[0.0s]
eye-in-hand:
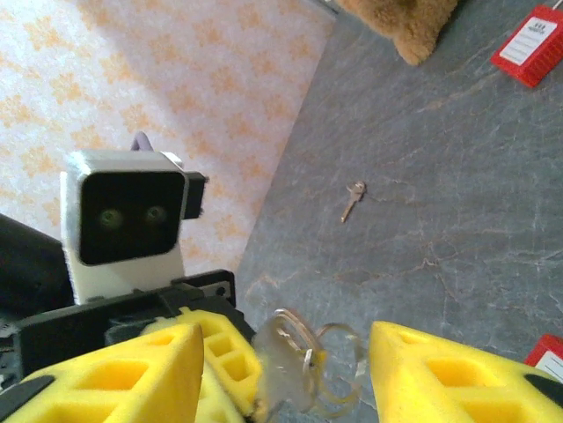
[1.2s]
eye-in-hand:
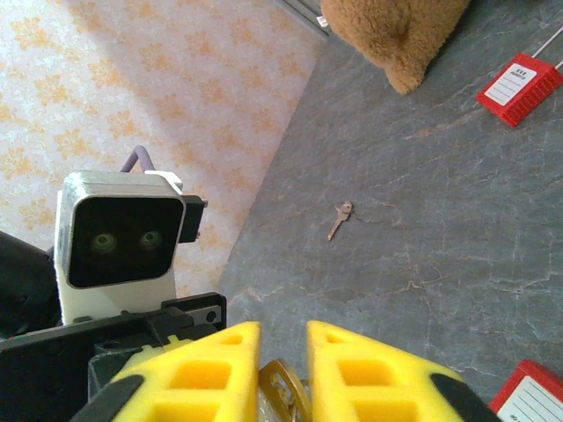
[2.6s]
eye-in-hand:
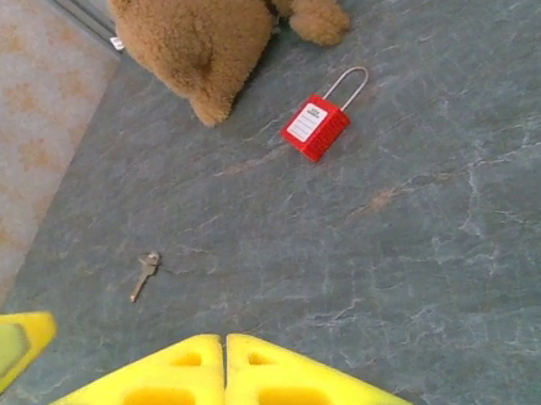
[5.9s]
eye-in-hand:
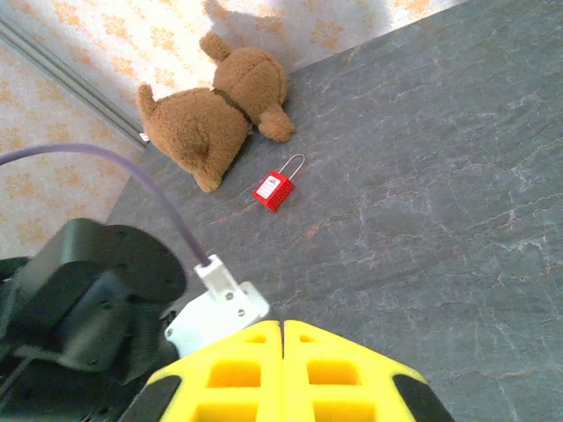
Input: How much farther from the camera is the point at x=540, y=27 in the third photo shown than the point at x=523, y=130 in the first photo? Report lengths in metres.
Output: 0.077 metres
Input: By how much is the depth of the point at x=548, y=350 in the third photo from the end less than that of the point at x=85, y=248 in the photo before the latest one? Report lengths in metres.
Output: 0.373 metres
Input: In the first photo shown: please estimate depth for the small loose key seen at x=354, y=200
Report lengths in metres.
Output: 0.407 metres
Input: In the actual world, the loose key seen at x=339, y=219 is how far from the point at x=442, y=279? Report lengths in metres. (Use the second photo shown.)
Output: 0.165 metres
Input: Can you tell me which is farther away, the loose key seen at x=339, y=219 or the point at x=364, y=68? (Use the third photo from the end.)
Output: the point at x=364, y=68
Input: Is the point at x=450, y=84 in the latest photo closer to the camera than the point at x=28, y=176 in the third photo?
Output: yes
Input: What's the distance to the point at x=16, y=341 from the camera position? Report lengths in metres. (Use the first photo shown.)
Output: 0.123 metres
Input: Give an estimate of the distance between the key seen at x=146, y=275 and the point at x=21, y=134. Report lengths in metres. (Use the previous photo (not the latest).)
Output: 0.426 metres
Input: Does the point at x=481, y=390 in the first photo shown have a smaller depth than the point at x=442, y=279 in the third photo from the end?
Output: yes
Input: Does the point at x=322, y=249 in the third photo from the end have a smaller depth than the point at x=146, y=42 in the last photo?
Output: yes
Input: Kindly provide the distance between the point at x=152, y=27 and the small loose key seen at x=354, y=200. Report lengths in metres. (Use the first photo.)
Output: 0.524 metres
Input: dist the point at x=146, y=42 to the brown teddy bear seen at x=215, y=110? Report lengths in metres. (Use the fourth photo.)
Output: 0.281 metres
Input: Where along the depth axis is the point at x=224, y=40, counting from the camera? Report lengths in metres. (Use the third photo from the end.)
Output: 0.702 metres
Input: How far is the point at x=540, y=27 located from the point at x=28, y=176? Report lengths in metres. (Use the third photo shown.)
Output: 0.713 metres
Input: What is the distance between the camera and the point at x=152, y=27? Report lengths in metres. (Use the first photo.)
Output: 0.641 metres
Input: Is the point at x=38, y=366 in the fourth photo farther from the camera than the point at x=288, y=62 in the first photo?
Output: no
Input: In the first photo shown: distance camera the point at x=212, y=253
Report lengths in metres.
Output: 0.754 metres
